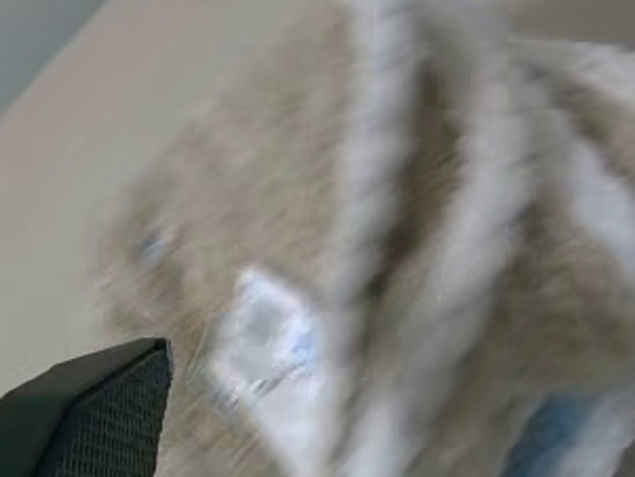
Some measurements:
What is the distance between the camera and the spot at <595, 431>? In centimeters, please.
About 15.4 cm.
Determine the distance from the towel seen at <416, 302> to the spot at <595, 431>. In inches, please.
~1.8 in
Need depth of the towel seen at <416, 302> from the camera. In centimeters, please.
Its depth is about 14.2 cm.
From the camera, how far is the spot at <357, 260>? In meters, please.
Close to 0.145 m.
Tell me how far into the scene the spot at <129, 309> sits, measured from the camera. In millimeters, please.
About 225 mm.
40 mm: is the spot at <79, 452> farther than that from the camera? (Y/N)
Y.
